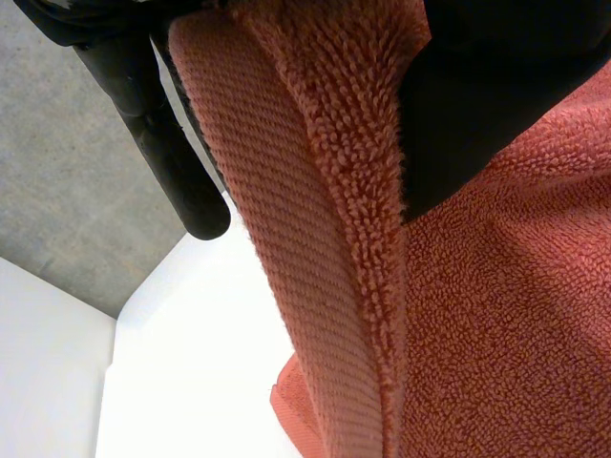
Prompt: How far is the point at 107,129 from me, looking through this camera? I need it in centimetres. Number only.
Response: 58.0

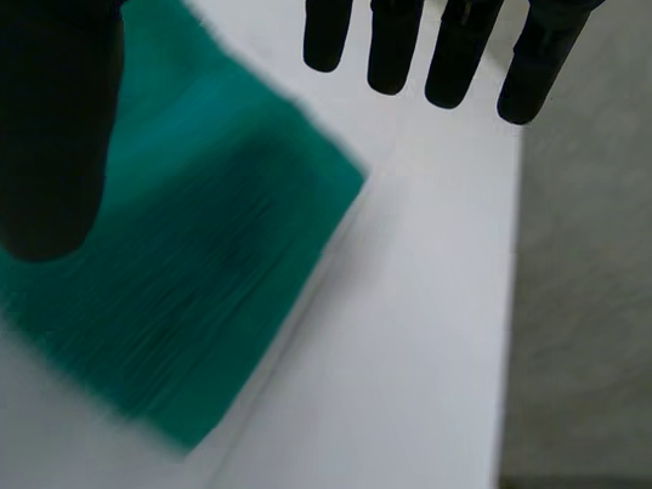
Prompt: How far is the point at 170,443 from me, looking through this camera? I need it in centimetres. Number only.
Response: 15.8

